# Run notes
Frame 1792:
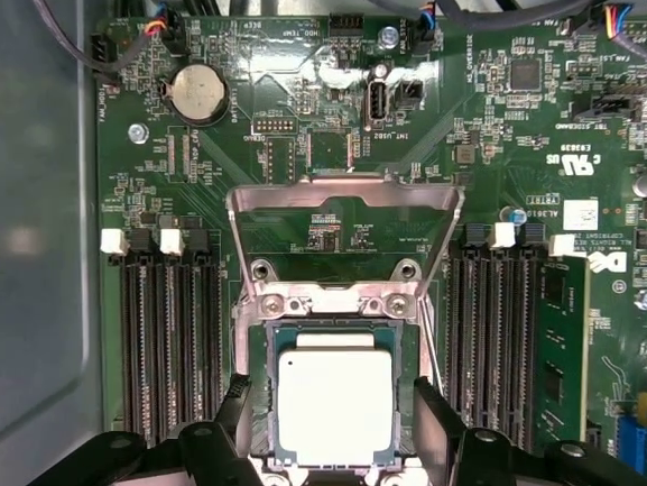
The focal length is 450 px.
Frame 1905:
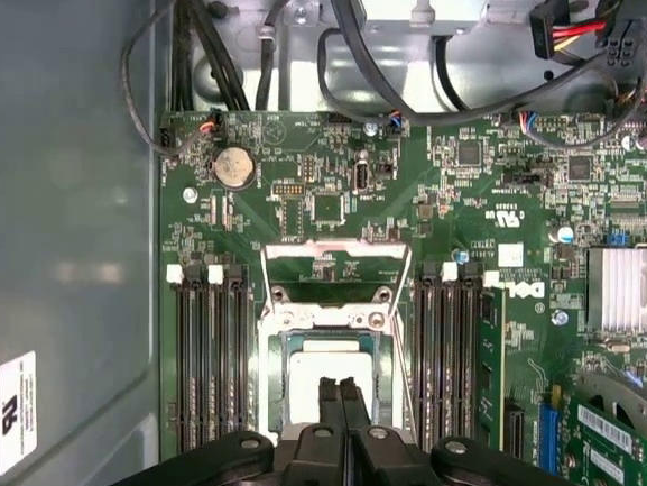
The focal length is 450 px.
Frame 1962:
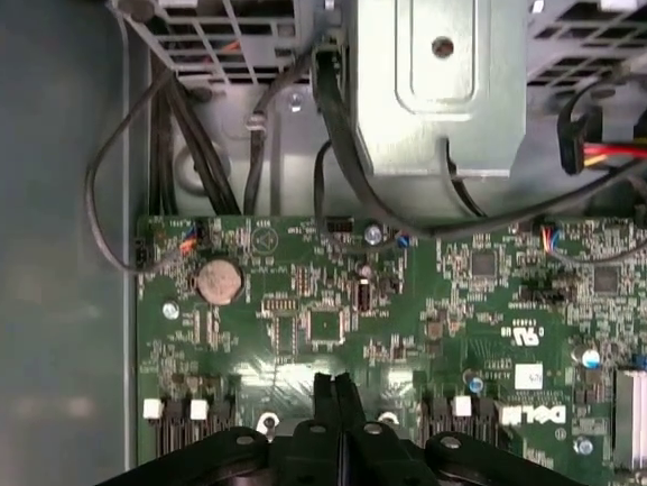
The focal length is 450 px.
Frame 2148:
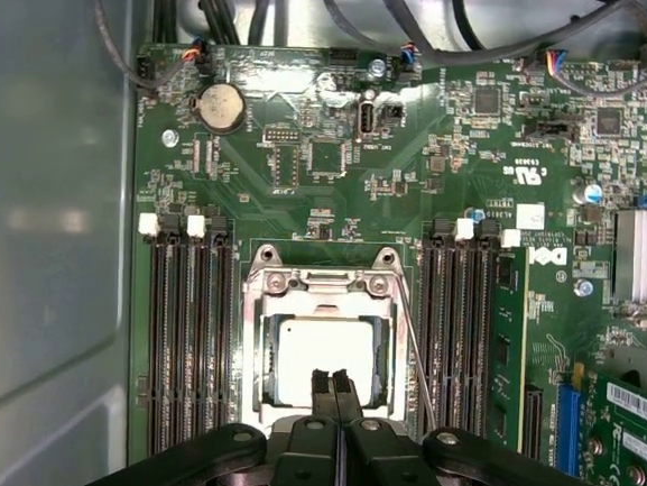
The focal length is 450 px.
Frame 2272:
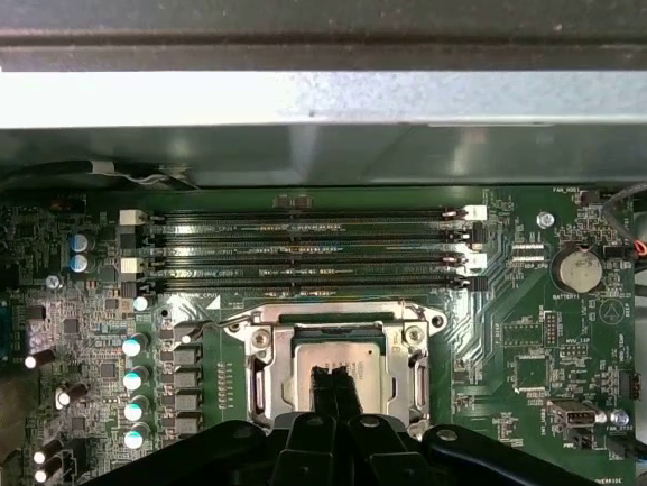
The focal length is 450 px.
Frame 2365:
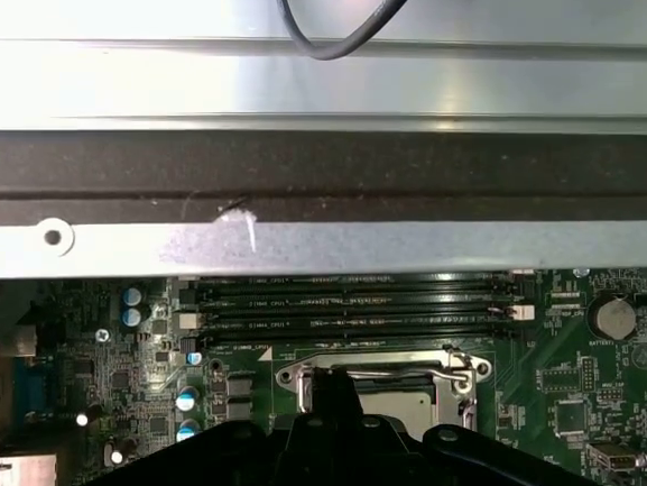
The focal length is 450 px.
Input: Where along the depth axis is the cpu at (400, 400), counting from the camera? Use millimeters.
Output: 205 mm, roughly.
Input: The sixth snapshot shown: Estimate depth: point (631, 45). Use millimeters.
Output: Its depth is about 256 mm.
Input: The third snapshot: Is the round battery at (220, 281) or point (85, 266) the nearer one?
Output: Point (85, 266) is nearer.
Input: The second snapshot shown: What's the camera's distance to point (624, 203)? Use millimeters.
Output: Depth: 240 mm.
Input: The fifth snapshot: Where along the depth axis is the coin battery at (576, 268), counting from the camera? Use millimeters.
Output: 209 mm, roughly.
